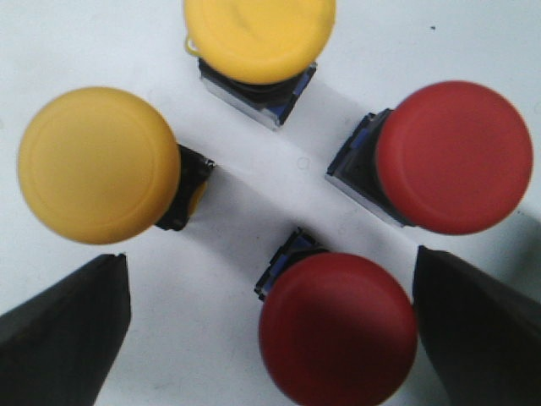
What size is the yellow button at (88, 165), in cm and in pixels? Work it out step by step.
Physical size ~ 3.7 cm
Edge pixels: (19, 165), (179, 165)
Size in pixels = 179 - 19 = 160 px
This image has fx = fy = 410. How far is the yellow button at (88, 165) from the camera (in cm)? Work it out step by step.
Depth = focal length * physical size / size in pixels = 410 * 3.7 / 160 = 9.5 cm
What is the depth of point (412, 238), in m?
0.176
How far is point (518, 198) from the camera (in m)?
0.103
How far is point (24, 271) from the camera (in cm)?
17.0
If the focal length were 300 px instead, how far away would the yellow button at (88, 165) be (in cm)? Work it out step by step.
Depth = focal length * physical size / size in pixels = 300 * 3.7 / 160 = 6.9 cm
